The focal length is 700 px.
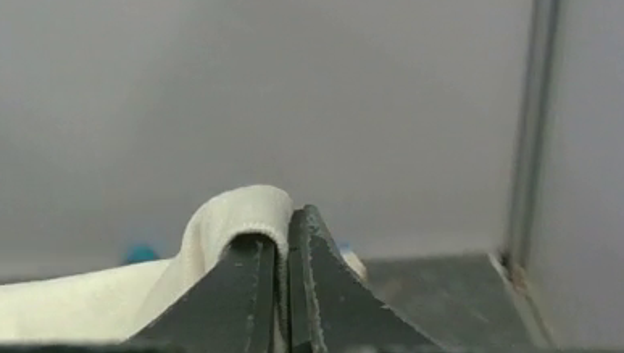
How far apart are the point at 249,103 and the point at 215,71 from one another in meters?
0.055

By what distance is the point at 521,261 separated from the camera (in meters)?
0.909

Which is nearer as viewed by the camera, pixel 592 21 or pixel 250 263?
pixel 250 263

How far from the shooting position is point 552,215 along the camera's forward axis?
0.806 m

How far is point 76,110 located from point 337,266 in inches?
29.95

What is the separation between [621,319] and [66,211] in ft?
2.107

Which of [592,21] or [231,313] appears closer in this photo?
[231,313]

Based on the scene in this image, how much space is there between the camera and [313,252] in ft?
0.369

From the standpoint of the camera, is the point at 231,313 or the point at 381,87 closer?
the point at 231,313

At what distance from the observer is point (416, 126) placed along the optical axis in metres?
0.834

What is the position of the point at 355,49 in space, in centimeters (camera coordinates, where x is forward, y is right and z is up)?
(78.1, 4.9, 14.4)

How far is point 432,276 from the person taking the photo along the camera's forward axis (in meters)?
0.868

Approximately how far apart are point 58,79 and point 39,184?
14.8 centimetres

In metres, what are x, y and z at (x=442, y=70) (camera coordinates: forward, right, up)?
(0.797, 0.149, 0.122)

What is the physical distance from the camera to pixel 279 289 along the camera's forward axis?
10.1 cm

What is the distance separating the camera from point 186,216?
0.889m

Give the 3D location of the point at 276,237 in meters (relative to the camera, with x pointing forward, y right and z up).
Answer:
(0.121, -0.006, -0.010)

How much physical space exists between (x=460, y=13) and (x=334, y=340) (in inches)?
28.73

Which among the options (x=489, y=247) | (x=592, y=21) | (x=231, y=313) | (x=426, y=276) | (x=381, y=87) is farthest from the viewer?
(x=489, y=247)

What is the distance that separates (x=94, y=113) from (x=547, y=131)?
0.527 metres

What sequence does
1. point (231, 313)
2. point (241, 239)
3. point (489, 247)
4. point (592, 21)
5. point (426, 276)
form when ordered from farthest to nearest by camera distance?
point (489, 247)
point (426, 276)
point (592, 21)
point (241, 239)
point (231, 313)

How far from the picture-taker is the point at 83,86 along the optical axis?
0.793 metres

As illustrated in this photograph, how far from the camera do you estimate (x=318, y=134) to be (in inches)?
32.91
